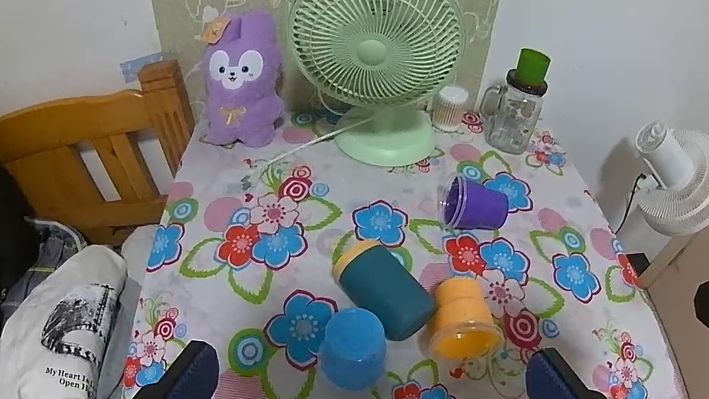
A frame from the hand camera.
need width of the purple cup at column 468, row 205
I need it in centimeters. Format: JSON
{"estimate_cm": 6.3}
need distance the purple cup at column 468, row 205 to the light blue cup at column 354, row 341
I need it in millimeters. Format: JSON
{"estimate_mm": 239}
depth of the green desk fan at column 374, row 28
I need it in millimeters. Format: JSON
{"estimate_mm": 368}
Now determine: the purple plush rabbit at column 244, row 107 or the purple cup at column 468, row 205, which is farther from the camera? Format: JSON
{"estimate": "purple plush rabbit"}
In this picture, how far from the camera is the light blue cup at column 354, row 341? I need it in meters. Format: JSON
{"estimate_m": 0.318}
